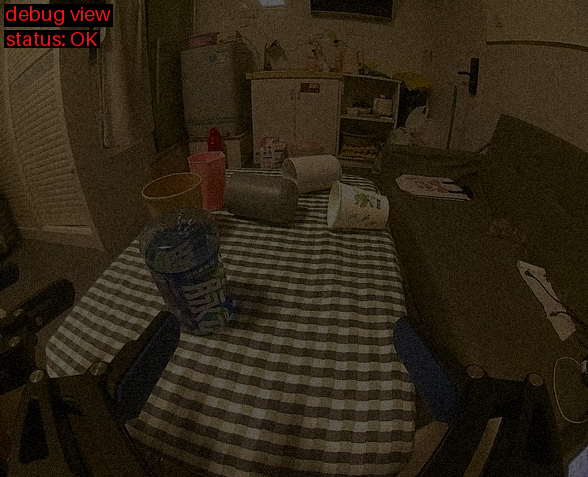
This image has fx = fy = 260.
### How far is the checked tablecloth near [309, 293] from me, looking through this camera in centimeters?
28.0 centimetres

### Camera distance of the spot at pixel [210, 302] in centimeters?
21.3 centimetres

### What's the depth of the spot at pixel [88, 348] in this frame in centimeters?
19.1 centimetres

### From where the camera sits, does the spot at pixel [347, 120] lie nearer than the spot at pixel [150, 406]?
No

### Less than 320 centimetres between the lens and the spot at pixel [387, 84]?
Yes

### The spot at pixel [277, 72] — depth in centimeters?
169.8 centimetres

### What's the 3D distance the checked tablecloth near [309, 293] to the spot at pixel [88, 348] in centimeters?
26.1 centimetres

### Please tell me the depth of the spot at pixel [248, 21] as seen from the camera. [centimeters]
171.7 centimetres

